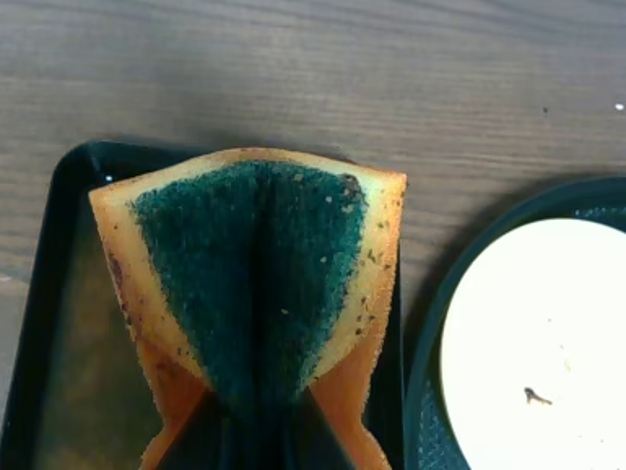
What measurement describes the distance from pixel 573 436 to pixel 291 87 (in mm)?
270

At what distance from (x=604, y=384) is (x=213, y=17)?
0.341 metres

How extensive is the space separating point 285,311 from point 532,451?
0.279 m

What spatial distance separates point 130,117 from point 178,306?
0.894ft

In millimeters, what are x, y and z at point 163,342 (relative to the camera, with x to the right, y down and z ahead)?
(-25, 18, 85)

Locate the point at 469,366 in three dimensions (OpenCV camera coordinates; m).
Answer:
(0.086, 0.074, 0.310)

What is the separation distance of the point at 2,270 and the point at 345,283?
260 millimetres

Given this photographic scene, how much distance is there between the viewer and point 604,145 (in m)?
0.400

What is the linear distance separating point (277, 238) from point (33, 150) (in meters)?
0.277

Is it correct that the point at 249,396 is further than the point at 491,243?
No

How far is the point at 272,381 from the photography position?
0.079 meters

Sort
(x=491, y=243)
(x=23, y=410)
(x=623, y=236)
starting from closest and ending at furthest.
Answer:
(x=23, y=410), (x=491, y=243), (x=623, y=236)

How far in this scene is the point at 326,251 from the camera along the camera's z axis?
82mm

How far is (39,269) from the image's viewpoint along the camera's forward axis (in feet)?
0.804

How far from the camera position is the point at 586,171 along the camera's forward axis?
1.275 feet

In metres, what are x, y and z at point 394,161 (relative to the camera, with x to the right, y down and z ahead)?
(0.052, -0.049, 0.355)

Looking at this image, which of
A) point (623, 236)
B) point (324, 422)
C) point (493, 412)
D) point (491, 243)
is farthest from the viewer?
point (623, 236)

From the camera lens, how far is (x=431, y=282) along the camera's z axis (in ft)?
1.096

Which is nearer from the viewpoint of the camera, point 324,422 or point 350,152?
point 324,422

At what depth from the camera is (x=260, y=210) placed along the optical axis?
0.083m

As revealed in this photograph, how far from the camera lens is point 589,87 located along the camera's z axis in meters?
0.415

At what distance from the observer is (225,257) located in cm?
8.1

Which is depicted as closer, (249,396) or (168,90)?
(249,396)
